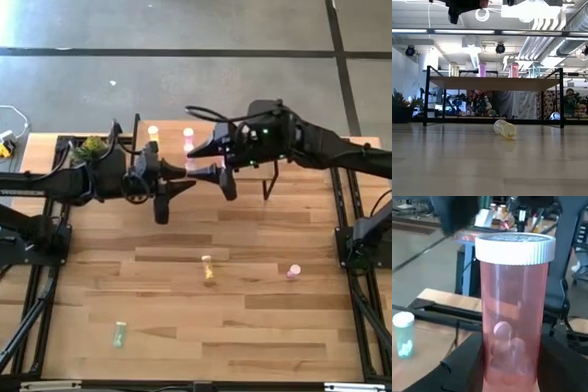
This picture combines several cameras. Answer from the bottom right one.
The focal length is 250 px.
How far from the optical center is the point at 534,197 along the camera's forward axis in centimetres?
16.5

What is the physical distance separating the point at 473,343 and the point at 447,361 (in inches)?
0.70

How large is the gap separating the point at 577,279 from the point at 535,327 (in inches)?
121.56

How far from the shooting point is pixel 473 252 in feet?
5.54

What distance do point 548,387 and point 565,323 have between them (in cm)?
58.5

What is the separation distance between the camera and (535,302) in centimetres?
8.8

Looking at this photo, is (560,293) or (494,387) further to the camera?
(560,293)

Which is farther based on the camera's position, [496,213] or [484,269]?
[496,213]

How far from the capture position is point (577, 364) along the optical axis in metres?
0.07

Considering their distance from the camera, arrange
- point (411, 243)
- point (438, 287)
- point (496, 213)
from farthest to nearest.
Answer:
point (411, 243)
point (438, 287)
point (496, 213)

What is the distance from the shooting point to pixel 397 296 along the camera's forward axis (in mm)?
2478

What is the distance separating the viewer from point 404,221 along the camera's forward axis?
512.3 centimetres

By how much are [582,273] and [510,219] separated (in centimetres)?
155.0

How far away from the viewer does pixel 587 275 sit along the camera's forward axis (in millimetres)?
2964

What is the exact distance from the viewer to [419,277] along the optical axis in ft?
9.61

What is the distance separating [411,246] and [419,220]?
1659 millimetres

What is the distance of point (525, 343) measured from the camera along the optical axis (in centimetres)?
9.1

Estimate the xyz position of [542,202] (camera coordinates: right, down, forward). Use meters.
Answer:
(0.035, -0.060, 0.164)

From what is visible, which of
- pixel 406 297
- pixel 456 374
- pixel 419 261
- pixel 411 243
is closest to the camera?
pixel 456 374

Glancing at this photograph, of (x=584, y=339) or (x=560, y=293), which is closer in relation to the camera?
(x=560, y=293)

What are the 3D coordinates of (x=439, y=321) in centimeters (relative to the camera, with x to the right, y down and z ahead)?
(-13.8, 7.6, 67.0)

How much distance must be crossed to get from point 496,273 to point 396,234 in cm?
463.6

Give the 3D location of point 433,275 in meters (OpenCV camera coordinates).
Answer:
(-0.691, -0.226, 3.016)
